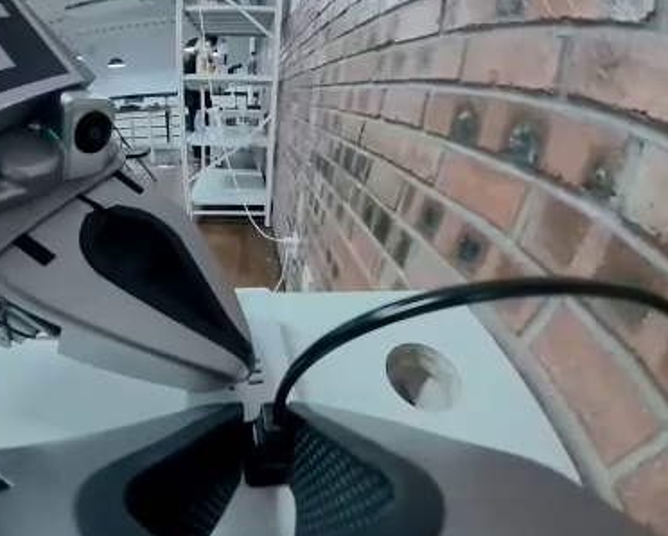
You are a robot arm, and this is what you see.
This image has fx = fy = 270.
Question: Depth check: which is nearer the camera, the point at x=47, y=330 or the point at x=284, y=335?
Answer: the point at x=47, y=330

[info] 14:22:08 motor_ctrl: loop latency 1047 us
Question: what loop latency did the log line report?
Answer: the log reported a loop latency of 1047 us.

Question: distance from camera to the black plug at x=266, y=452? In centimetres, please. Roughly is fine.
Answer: approx. 10 cm

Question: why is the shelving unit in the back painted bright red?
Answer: it isn't red, the shelving unit is white.

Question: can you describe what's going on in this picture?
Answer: a gripper is holding a black connector with a black cable over a white surface, next to a brick wall. another gripper-like device with a camera on it is at the left. a white shelving unit stands in the background.

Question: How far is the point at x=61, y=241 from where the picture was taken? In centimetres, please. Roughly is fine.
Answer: approx. 6 cm

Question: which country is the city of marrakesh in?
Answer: morocco

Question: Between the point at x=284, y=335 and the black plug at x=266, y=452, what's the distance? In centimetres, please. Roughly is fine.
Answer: approx. 10 cm

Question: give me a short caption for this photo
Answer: a gripper grasps a black cable's connector at a white work surface beside a brick wall.

